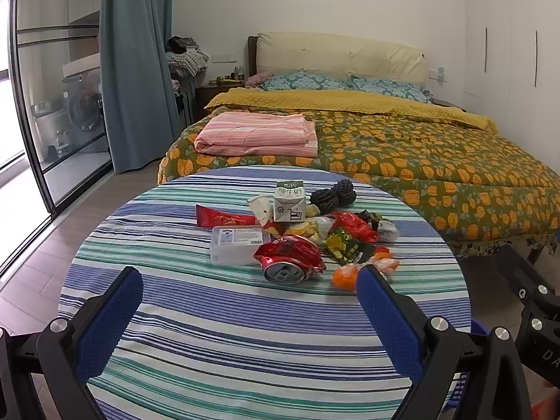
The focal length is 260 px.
Looking at this photo, is the crushed red can seen at (291, 258) or the red wrapper seen at (208, 217) farther from where the picture was taken? Reply in plain English.
The farther one is the red wrapper.
Next, the distance between the milk carton seen at (289, 196) and the red wrapper seen at (208, 217). Roughly is fine. Reply in plain English.
Somewhere around 6 in.
How broad is the crushed red can seen at (291, 258)? Roughly is fine. Reply in plain English.
I'd estimate 3 in.
